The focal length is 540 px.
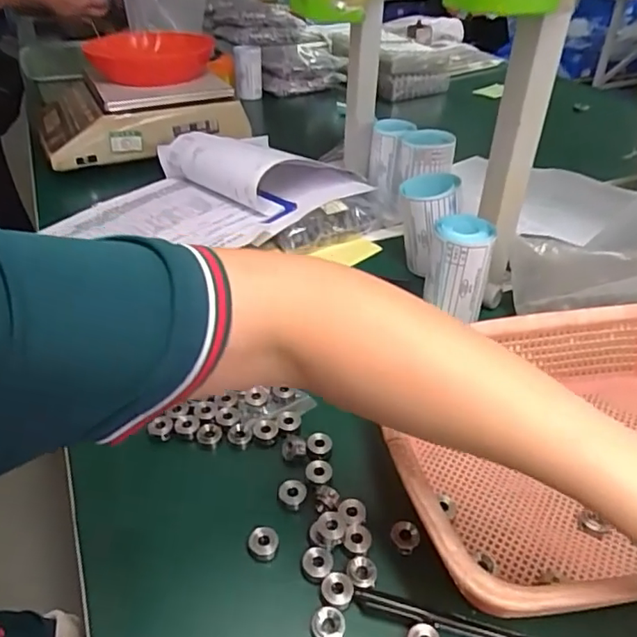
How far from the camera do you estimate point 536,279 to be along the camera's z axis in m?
0.531

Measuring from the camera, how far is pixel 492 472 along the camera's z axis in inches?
15.66

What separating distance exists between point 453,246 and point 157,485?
327mm

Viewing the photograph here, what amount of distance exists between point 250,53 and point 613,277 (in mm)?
951

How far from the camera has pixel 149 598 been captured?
1.109 feet

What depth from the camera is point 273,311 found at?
0.854ft

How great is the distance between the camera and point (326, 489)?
381 millimetres

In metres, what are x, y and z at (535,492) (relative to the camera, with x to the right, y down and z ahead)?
(0.156, 0.125, 0.390)

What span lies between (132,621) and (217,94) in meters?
0.767

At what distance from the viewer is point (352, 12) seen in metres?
0.615

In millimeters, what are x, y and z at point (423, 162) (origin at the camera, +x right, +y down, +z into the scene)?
(135, -201, 695)

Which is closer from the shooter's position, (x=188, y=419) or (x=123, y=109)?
(x=188, y=419)

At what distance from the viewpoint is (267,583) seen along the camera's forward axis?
0.347 metres

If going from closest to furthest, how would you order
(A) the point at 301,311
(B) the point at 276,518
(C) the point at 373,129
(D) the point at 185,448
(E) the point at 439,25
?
(A) the point at 301,311, (B) the point at 276,518, (D) the point at 185,448, (C) the point at 373,129, (E) the point at 439,25

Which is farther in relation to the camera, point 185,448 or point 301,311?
point 185,448

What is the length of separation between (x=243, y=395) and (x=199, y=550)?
133mm

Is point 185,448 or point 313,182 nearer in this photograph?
point 185,448

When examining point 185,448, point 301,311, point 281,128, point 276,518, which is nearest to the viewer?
point 301,311

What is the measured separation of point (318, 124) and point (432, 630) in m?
1.063

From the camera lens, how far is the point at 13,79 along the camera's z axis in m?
0.994

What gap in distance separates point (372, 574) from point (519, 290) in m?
0.325

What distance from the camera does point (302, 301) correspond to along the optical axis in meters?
0.261

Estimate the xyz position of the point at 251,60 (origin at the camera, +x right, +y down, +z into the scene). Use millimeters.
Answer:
(-144, -554, 1161)
